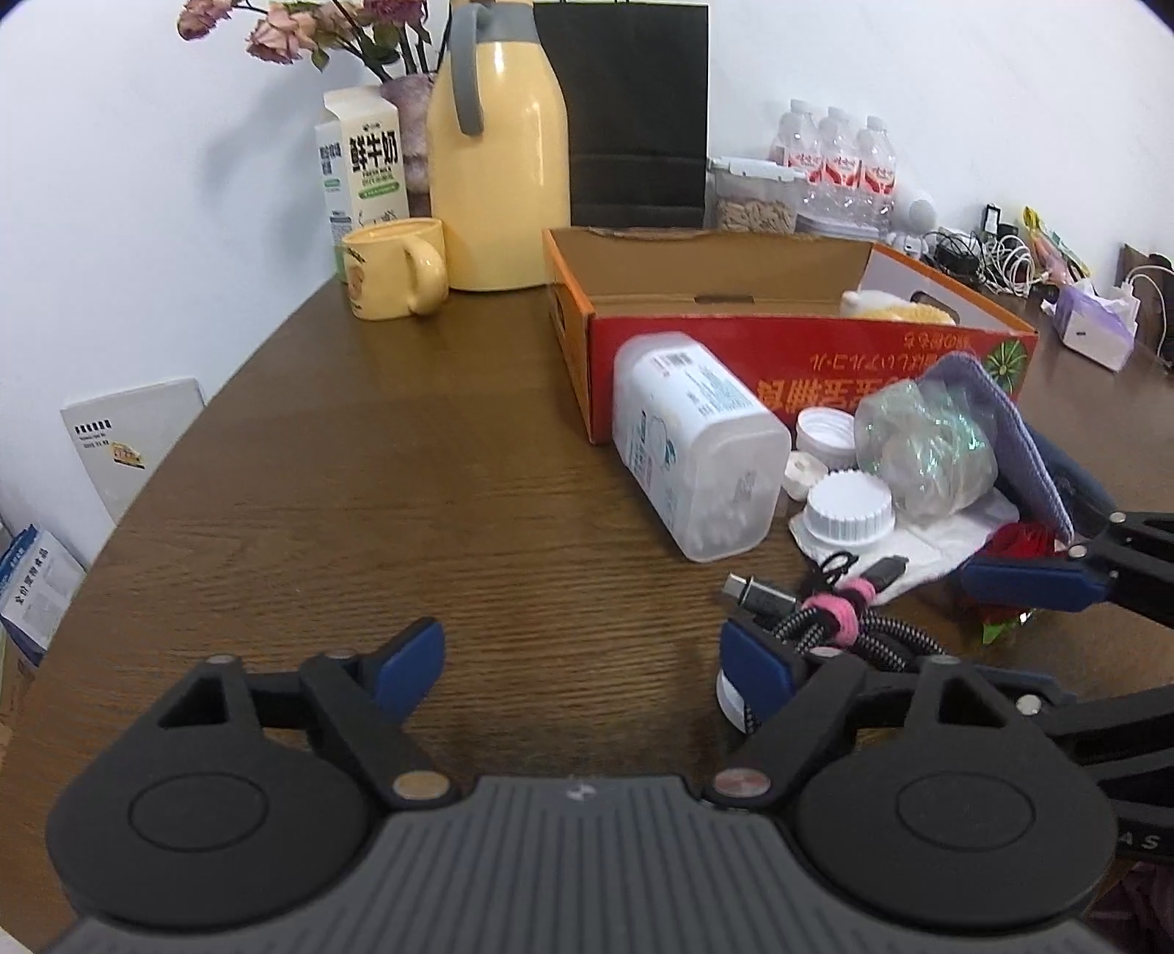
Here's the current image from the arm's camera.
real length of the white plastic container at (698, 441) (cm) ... 10.2
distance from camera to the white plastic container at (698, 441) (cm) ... 18.5
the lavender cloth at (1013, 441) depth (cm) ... 17.1
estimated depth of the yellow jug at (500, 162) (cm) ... 42.5
